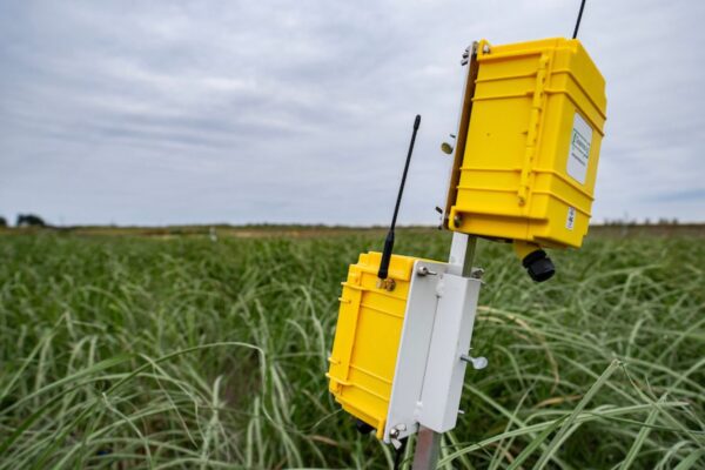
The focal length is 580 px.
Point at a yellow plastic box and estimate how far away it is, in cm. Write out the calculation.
Location: (530, 145)
Opposite edges: (516, 239), (549, 39)
Size in the image = √((549 − 516)² + (239 − 39)²) = 203 px
Physical size ≈ 19.4 cm
Depth = focal length × physical size / size in the image = 580 × 19.4 / 203 = 55.4 cm
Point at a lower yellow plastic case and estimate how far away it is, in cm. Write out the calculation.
Location: (369, 338)
Opposite edges: (360, 418), (378, 254)
Size in the image = √((378 − 360)² + (418 − 254)²) = 165 px
Physical size ≈ 17.6 cm
Depth = focal length × physical size / size in the image = 580 × 17.6 / 165 = 61.9 cm
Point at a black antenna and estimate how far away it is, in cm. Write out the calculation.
Location: (396, 209)
Opposite edges: (381, 279), (417, 114)
Size in the image = √((417 − 381)² + (279 − 114)²) = 169 px
Physical size ≈ 17.0 cm
Depth = focal length × physical size / size in the image = 580 × 17.0 / 169 = 58.3 cm
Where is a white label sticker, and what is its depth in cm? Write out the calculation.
Location: (579, 149)
Opposite edges: (577, 181), (582, 116)
Size in the image = √((582 − 577)² + (181 − 116)²) = 65 px
Physical size ≈ 6.5 cm
Depth = focal length × physical size / size in the image = 580 × 6.5 / 65 = 58.0 cm
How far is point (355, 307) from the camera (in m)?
0.630
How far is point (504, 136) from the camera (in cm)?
56.3
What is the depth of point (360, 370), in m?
0.625
